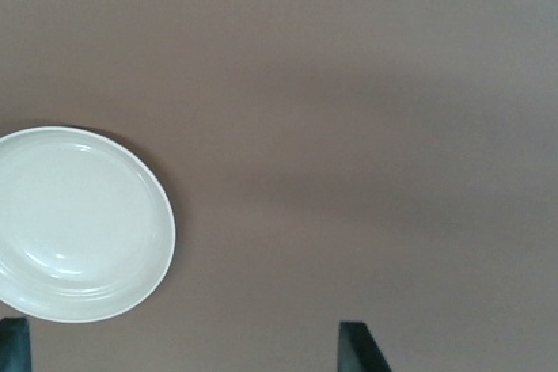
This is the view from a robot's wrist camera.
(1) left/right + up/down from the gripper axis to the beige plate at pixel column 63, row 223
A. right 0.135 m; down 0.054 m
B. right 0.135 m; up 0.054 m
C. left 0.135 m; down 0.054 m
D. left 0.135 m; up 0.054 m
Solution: C
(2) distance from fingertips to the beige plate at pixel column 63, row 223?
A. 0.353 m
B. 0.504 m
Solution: A
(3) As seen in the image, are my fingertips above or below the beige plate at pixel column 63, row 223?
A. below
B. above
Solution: A
